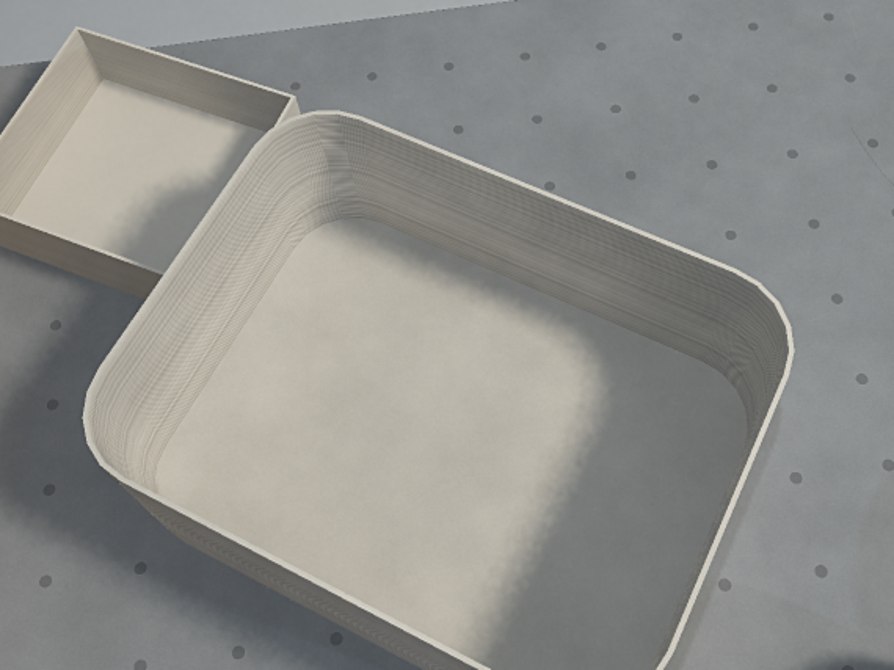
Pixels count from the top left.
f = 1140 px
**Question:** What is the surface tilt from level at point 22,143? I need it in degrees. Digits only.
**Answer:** 90

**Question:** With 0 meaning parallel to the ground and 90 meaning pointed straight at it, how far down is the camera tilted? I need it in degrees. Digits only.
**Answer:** 65

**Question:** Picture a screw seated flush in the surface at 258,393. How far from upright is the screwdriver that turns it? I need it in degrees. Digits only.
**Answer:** 0

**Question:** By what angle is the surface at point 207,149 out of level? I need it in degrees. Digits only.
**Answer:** 0

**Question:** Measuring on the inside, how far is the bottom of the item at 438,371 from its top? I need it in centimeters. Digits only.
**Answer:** 9.0

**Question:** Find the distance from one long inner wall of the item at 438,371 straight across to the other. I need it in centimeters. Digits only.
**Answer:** 18.1

